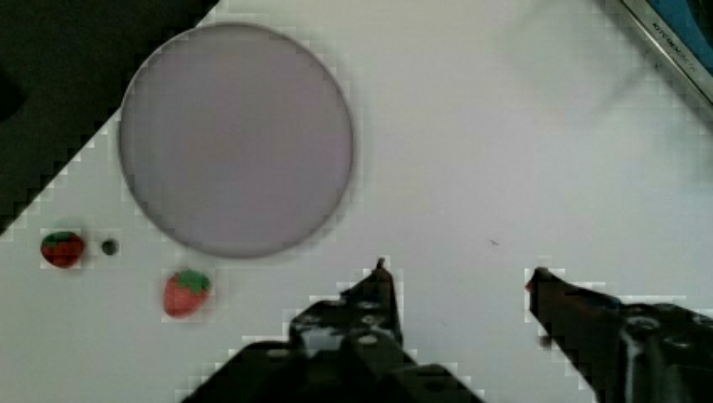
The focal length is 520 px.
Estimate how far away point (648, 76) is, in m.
0.57
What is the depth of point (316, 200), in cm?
54.3
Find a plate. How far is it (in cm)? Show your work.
Pixel: (234, 138)
Endpoints: (119, 157), (352, 123)
Size in the image = √((352 - 119)² + (157 - 123)²) = 235 px
Physical size ≈ 23.9 cm
Distance from the camera = focal length · physical size / size in the image = 520 · 23.9 / 235 = 52.9 cm
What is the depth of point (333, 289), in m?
0.55
